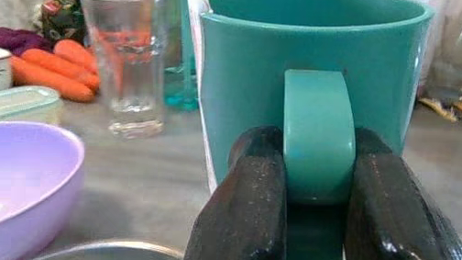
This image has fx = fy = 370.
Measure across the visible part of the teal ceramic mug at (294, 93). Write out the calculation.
Real size ≈ 7.2 cm
Edges: (201, 88), (414, 101)
Size in the image = √((414 − 201)² + (101 − 88)²) = 213 px
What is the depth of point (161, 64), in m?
0.393
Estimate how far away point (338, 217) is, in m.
0.081
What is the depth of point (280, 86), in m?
0.101
